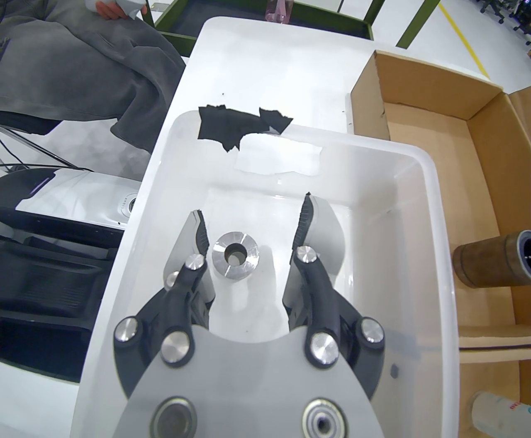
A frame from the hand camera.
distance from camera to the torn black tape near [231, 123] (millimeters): 147
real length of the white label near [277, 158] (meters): 0.071
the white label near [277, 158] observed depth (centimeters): 17.4
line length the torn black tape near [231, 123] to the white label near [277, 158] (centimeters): 5.0
